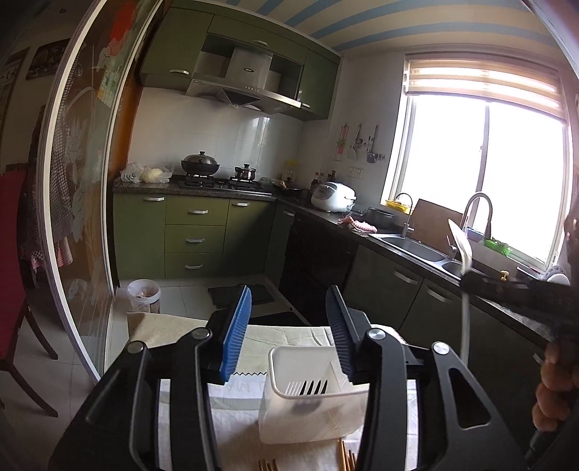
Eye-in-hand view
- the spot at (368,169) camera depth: 169 cm
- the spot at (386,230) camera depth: 143 cm
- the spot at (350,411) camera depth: 17 cm
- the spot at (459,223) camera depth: 108 cm
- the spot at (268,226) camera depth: 185 cm
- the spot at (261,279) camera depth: 199 cm
